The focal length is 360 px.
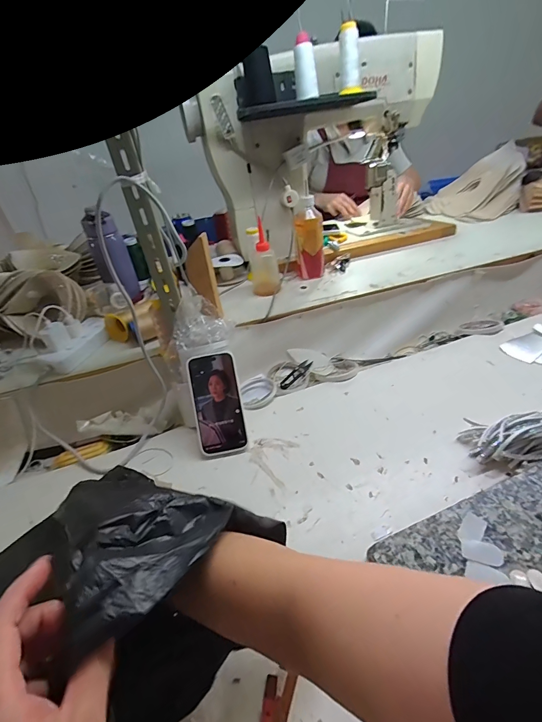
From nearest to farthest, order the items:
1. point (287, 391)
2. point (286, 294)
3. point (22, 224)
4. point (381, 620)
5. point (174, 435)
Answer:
point (381, 620) < point (174, 435) < point (287, 391) < point (286, 294) < point (22, 224)

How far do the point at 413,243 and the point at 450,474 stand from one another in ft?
2.301

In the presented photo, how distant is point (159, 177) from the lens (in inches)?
39.45

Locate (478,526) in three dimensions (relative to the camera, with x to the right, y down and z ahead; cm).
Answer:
(25.5, 20.3, 43.7)

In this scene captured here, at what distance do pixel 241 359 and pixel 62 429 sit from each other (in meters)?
0.365

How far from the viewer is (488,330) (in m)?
0.803

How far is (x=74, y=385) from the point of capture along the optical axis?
0.682 meters

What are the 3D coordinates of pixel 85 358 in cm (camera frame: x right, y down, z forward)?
(-36.4, -0.6, 69.7)

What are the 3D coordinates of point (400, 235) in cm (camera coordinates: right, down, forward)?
(36.4, -35.2, 100.0)

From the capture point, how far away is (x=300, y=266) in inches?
34.06

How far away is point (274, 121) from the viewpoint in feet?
2.640

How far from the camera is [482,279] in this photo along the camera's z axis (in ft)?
2.786

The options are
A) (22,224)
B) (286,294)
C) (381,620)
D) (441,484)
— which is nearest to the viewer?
(381,620)

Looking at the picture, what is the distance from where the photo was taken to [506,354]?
731 millimetres

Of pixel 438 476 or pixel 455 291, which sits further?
pixel 455 291

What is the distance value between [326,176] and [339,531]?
1214 mm

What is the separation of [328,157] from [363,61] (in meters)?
0.464

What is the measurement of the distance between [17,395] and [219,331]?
1.313 ft

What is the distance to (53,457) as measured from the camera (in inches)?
25.89

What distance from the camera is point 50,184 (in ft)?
6.510

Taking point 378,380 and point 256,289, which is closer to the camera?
point 378,380

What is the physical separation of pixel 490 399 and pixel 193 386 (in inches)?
20.40

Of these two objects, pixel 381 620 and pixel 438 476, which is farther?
pixel 438 476
